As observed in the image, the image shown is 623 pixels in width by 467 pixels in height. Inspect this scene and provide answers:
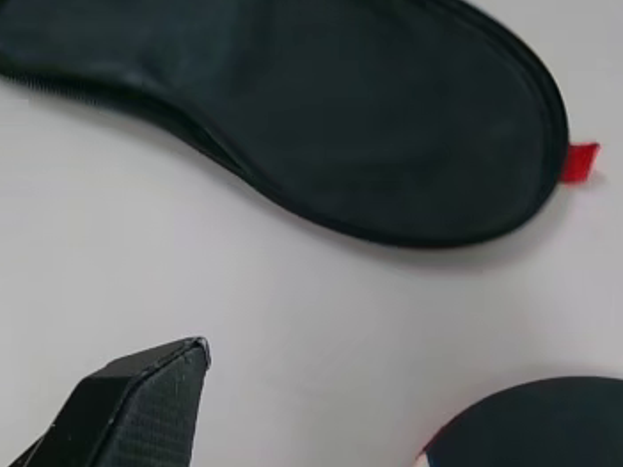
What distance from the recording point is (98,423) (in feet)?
0.237

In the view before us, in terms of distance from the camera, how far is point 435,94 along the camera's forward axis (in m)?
0.329

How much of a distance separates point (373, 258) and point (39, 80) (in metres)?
0.154

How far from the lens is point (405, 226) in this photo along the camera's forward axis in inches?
11.28

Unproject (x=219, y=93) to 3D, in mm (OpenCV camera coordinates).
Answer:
(-38, -59, 306)

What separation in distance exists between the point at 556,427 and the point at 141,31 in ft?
0.778

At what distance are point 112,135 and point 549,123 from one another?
0.195 metres

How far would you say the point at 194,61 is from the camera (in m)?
0.313

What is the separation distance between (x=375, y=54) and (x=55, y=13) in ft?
0.463

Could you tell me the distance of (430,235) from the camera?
0.286 m

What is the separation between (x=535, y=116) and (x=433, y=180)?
67mm

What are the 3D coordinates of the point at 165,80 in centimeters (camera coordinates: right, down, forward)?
(-6.0, -6.3, 30.4)

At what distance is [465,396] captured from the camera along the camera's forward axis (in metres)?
0.253

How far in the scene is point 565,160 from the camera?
32.0 centimetres

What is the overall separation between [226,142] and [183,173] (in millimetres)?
21

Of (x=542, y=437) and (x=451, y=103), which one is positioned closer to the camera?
(x=542, y=437)

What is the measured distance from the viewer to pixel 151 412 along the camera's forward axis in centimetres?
8.1

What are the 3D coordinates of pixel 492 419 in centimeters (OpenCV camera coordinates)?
(6.4, 6.6, 24.0)

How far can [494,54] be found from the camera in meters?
0.346
